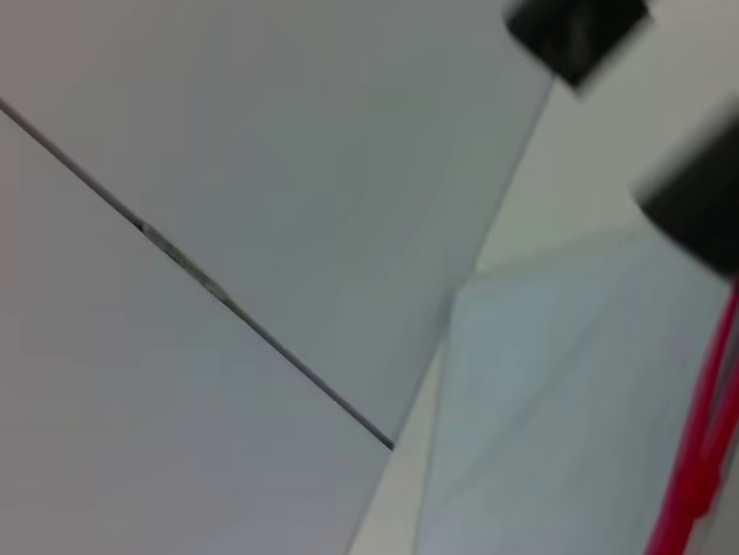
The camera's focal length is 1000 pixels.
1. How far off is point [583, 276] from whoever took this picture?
0.468 m
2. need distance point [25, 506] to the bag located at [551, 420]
0.213 m
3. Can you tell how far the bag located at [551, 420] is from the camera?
0.428 m
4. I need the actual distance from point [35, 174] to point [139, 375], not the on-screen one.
0.086 m
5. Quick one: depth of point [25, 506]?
0.353 m
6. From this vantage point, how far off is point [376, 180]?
0.476 m
